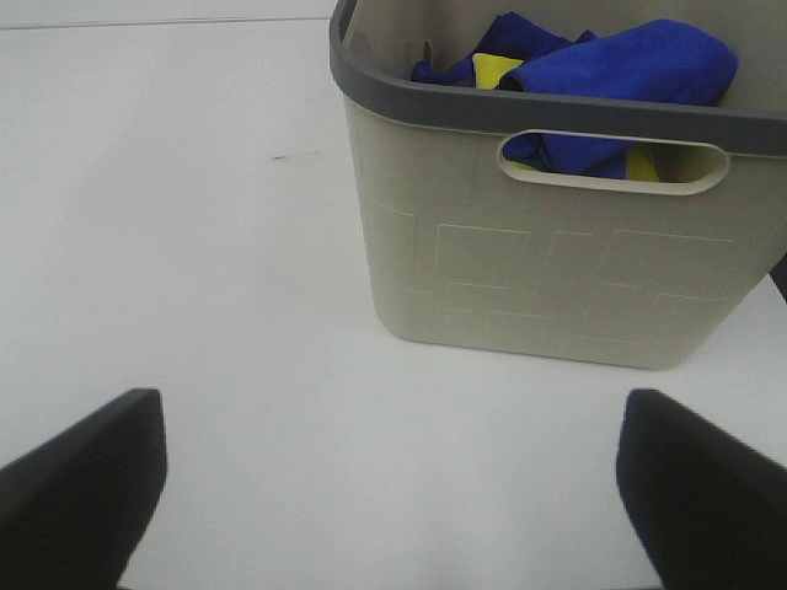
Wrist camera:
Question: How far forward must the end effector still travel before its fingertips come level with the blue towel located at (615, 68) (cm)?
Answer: Approximately 32.7 cm.

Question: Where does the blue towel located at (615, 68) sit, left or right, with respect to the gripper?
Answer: Right, as far as I can tell.

